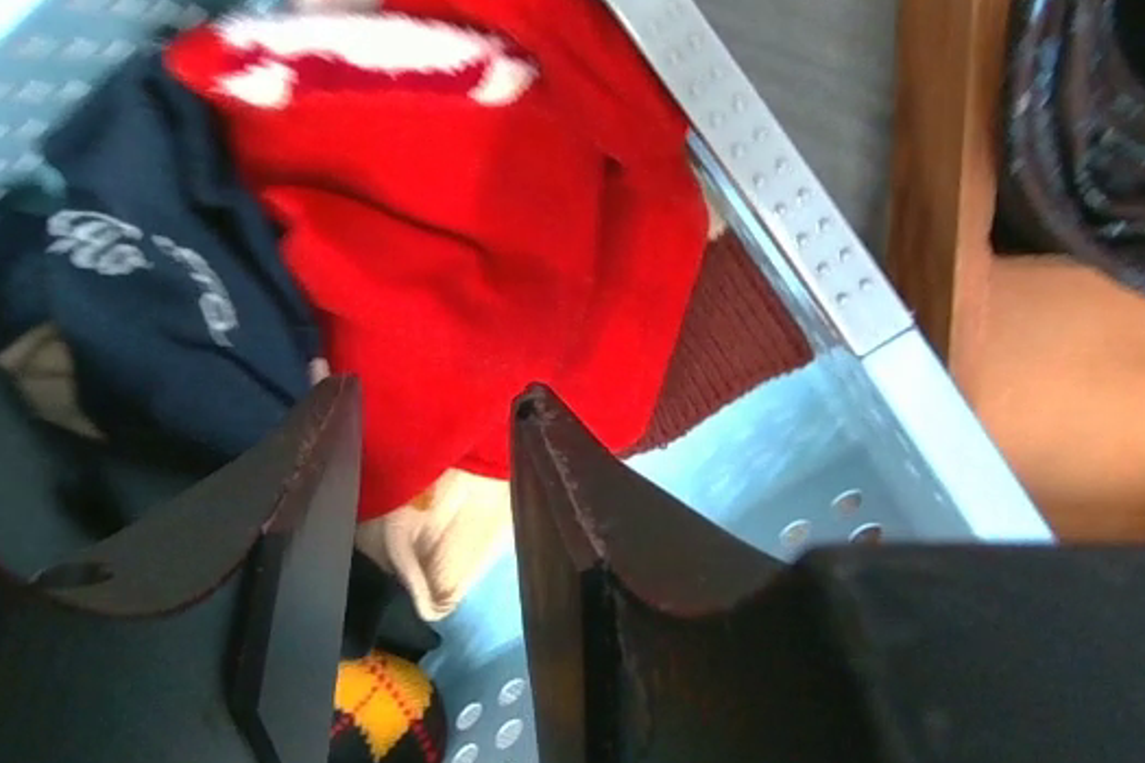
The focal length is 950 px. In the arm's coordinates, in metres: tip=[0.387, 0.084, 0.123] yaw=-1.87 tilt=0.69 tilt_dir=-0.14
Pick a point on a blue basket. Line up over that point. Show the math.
Blue basket: pixel (847, 456)
Going straight down, the gripper lands at: (465, 316)
Offset right in the picture ≈ 0.095 m
Offset up in the picture ≈ -0.045 m
Picture right, in the arm's axes = (cos(yaw), sin(yaw)) = (cos(-1.87), sin(-1.87)) = (-0.295, -0.956)
Picture up, in the arm's axes = (-sin(yaw), cos(yaw)) = (0.956, -0.295)
Move = offset right * picture right + offset up * picture up = 0.095 * (-0.295, -0.956) + (-0.045) * (0.956, -0.295) = (-0.071, -0.078) m
Target = tip + move = (0.387, 0.084) + (-0.071, -0.078) = (0.316, 0.006) m
Length of the move = sqrt((-0.071)^2 + (-0.078)^2) = 0.105 m
Lined up already (within 0.02 m)? 0.105 >= 0.02, so no
